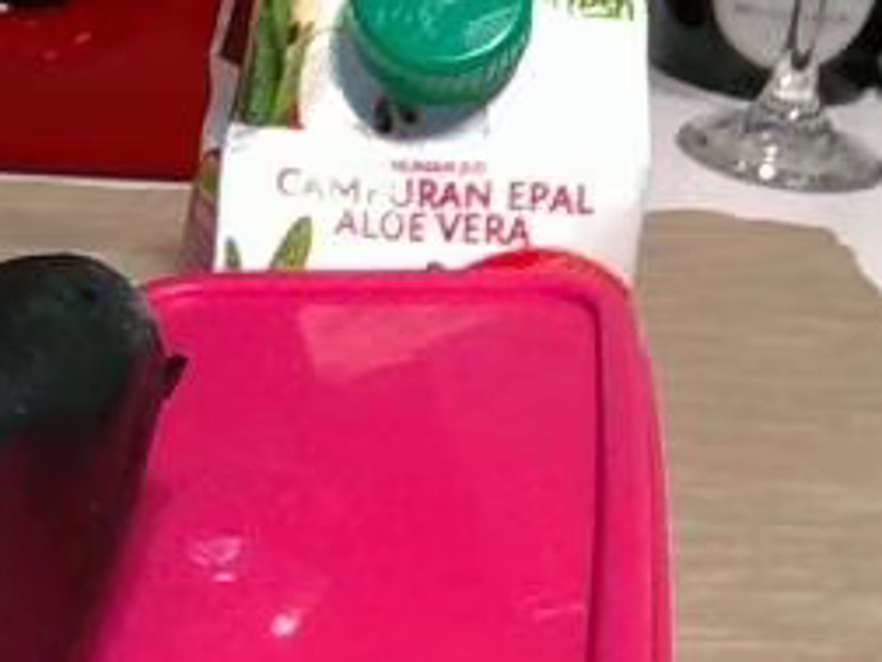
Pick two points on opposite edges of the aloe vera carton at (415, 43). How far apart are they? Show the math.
Real size ≈ 7.1 cm
Edges: (220, 20), (645, 70)
Size in pixels = √((645 − 220)² + (70 − 20)²) = 428 px
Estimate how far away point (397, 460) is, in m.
0.128
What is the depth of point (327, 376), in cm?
14.2
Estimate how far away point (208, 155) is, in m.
0.234
